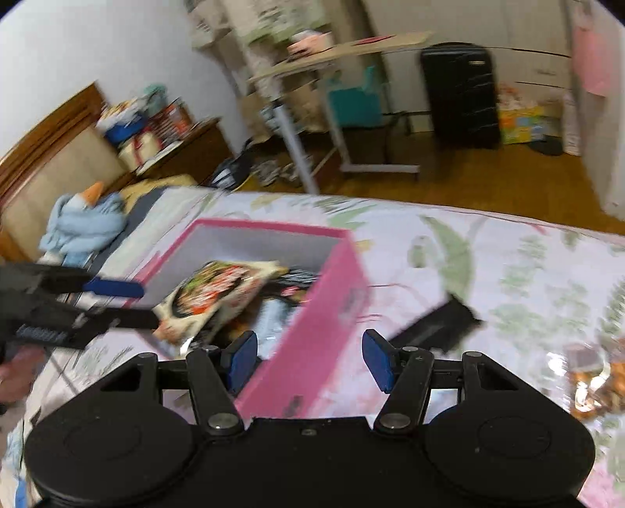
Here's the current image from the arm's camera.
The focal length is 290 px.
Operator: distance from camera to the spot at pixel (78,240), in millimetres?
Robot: 789
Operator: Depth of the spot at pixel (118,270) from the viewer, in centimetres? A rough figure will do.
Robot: 72
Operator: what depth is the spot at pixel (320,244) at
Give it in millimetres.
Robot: 339
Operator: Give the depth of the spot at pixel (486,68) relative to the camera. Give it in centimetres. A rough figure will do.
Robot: 85
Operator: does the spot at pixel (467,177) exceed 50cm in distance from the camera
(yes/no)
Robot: yes
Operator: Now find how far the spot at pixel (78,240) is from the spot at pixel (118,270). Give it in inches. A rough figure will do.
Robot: 11
